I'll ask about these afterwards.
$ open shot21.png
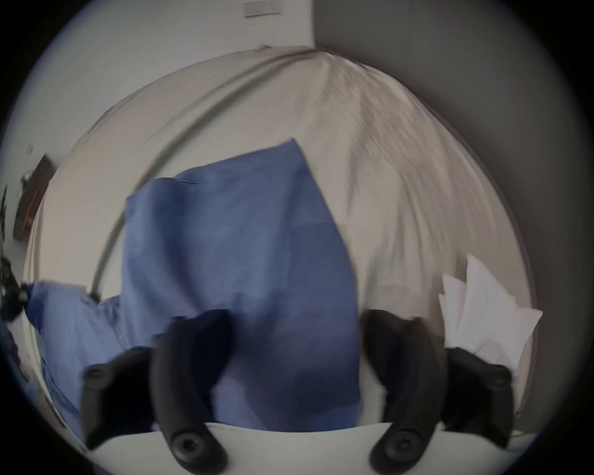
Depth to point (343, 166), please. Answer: 13.2cm
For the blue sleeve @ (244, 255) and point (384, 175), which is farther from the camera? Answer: point (384, 175)
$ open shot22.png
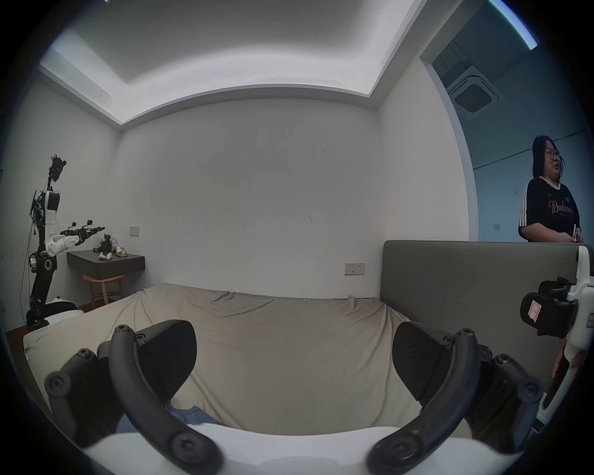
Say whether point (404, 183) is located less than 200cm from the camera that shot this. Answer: yes
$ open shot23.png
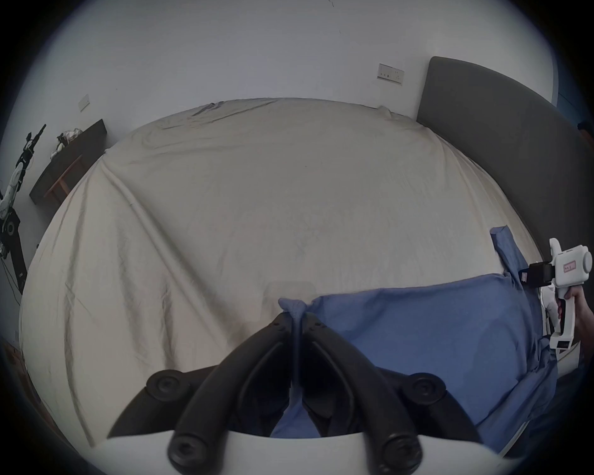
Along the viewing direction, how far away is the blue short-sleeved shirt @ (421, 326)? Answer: 14.5cm
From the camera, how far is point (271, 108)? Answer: 63.5cm
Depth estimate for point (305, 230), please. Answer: 22.7cm
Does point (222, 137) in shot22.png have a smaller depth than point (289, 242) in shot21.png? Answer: no
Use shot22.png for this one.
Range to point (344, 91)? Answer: 125.1cm
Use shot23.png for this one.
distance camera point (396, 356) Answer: 12.9cm
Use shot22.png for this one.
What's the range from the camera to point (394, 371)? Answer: 47.3cm
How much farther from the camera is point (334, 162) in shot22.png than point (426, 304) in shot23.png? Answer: 124.4cm
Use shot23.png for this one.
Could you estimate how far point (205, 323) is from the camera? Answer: 14.8cm
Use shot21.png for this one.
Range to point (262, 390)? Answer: 7.5cm
